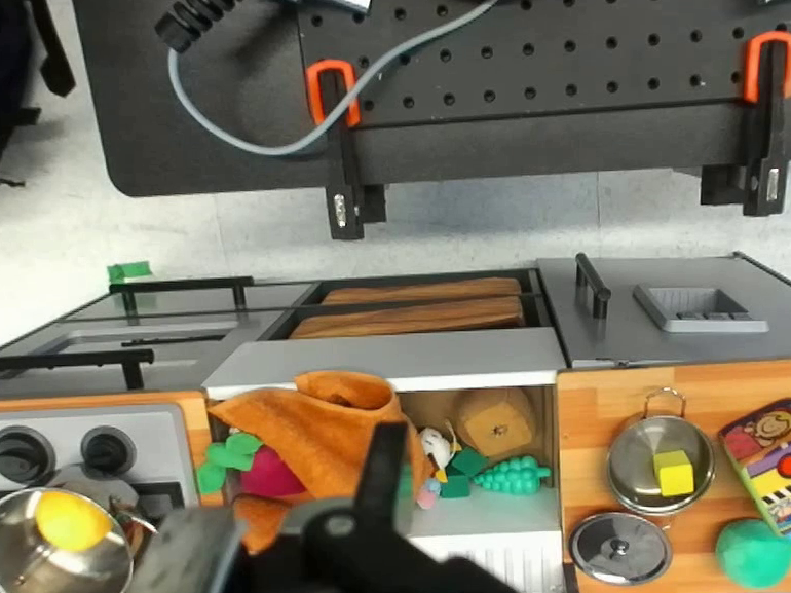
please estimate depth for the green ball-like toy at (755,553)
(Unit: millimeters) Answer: Roughly 687 mm.
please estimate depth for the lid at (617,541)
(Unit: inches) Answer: The depth is 29.1 in.
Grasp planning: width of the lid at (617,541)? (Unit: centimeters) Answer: Looks like 9.8 cm.
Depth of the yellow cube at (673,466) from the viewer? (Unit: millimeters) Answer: Roughly 697 mm from the viewpoint.
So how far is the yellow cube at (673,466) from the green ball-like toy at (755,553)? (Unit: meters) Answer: It's about 0.107 m.
